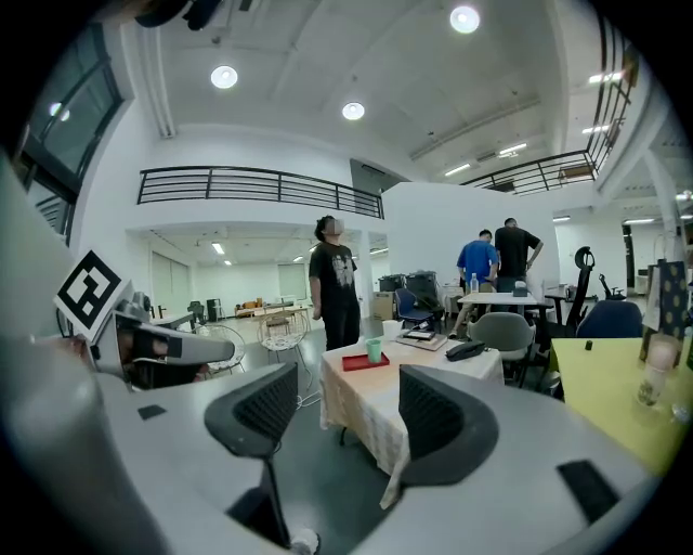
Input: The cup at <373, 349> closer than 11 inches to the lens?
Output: no
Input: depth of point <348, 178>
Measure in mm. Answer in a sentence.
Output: The range from the camera to point <348, 178> is 4115 millimetres.
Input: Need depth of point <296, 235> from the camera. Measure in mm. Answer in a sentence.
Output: The z-distance from the camera to point <296, 235> is 3932 millimetres.
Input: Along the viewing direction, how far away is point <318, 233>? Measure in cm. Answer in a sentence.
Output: From the viewpoint of this photo, point <318, 233> is 140.5 centimetres away.
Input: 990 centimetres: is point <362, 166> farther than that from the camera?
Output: no
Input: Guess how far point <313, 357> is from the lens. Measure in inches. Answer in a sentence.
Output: The distance between the lens and point <313, 357> is 86.4 inches.
